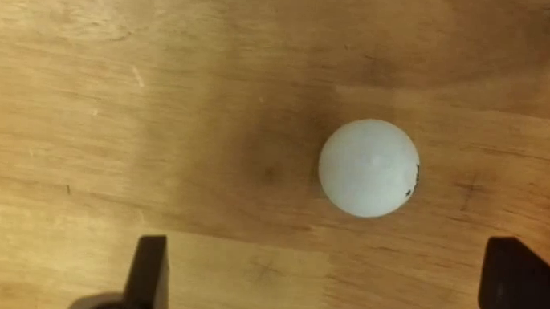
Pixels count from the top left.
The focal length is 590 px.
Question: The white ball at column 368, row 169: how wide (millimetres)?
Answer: 38

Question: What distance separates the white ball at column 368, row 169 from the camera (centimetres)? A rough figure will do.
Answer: 23

